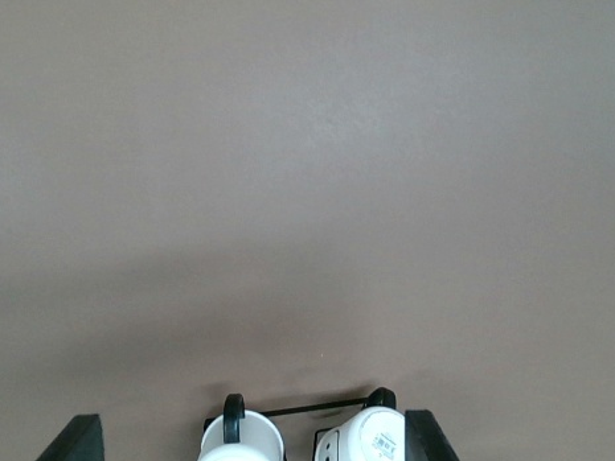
Query: What is the depth value of the spot at pixel (x=493, y=77)? Use cm.
Result: 60.5 cm
Query: What is the depth value of the spot at pixel (x=20, y=407)? Use cm.
Result: 62.6 cm
Query: What is the depth value of the spot at pixel (x=505, y=50)? Use cm.
Result: 60.2 cm
Query: What is the depth value of the spot at pixel (x=57, y=455)? Use cm.
Result: 12.2 cm
Query: What is the depth value of the spot at pixel (x=348, y=145)? Use cm.
Result: 60.7 cm
Query: What is the depth value of the spot at pixel (x=573, y=50)? Use cm.
Result: 60.6 cm
Query: please estimate depth for the spot at pixel (x=138, y=50)
Use cm.
Result: 57.9 cm
